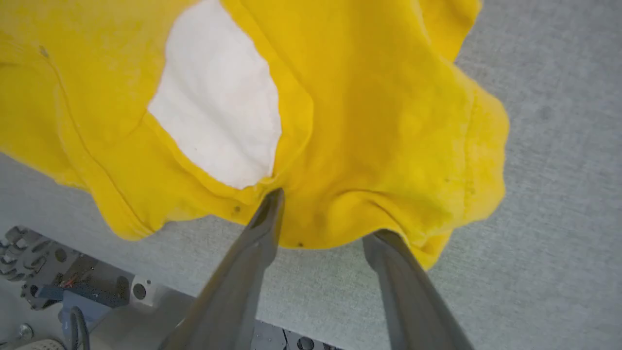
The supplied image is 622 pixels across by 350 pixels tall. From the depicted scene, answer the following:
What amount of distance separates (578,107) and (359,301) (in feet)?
0.407

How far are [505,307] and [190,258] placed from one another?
0.523 feet

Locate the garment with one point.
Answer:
(364,122)

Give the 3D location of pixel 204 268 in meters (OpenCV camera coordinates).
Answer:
(-0.059, 0.053, 0.132)

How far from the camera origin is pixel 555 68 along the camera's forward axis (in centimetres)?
8.8

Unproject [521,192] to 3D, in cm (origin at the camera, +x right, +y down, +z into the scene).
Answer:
(8.6, 0.8, 9.6)

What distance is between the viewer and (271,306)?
0.410 feet

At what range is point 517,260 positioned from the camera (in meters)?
0.100

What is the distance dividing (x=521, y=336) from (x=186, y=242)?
0.173 metres

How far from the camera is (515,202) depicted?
97 millimetres

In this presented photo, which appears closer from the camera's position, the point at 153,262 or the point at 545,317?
the point at 545,317

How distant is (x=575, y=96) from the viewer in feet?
0.290

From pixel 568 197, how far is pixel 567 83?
0.150 ft

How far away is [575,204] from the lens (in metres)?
0.093

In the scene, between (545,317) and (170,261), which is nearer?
(545,317)

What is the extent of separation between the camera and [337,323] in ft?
0.398

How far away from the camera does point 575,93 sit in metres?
0.088
